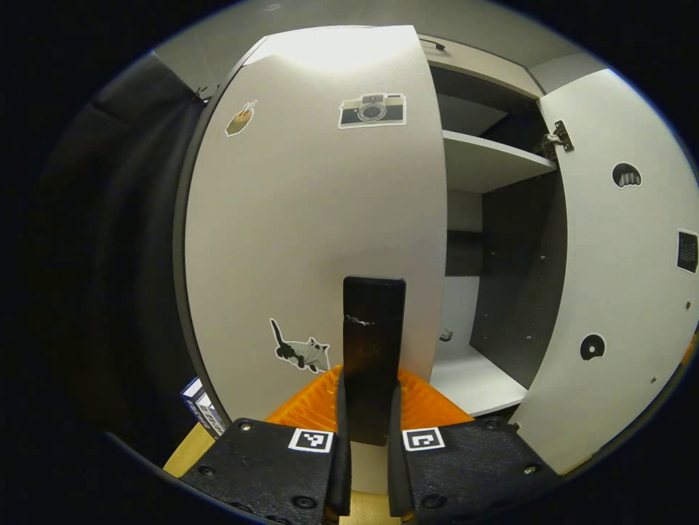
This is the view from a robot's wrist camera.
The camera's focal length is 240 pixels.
From the point at (352, 375) to the small box at (202, 408) it is 19.5 inches.
From the point at (484, 238) to the point at (353, 270) it is 18.5 inches.
From the point at (534, 319) to the point at (381, 235) it is 14.0 inches.
From the point at (446, 290) to the point at (196, 236) it is 20.4 inches.
